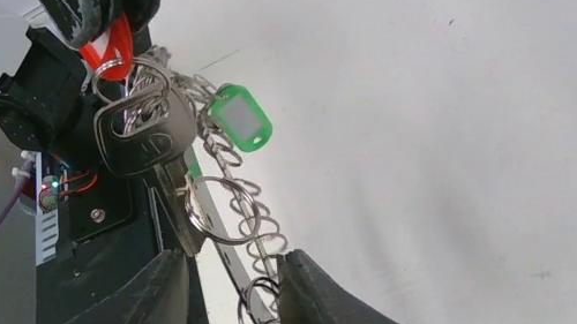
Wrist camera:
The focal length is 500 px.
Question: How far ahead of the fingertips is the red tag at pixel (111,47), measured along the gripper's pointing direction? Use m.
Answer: 0.007 meters

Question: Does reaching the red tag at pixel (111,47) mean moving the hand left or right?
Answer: left

